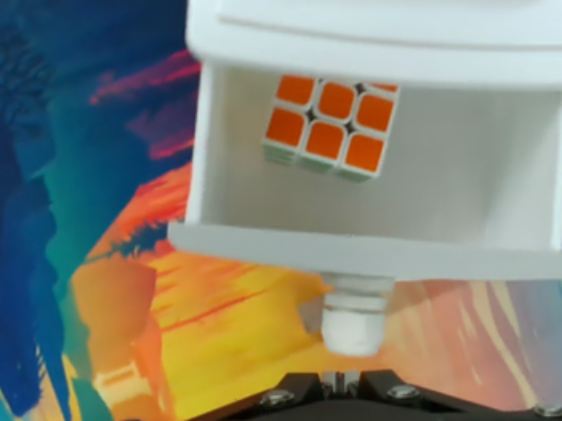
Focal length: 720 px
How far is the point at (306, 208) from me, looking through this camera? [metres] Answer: 0.374 metres
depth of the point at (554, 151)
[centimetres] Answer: 29.8 centimetres
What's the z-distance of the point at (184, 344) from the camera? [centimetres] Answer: 47.1 centimetres
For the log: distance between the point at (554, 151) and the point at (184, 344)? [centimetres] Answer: 27.1 centimetres
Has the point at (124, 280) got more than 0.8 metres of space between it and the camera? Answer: no
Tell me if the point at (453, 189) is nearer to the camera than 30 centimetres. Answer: no
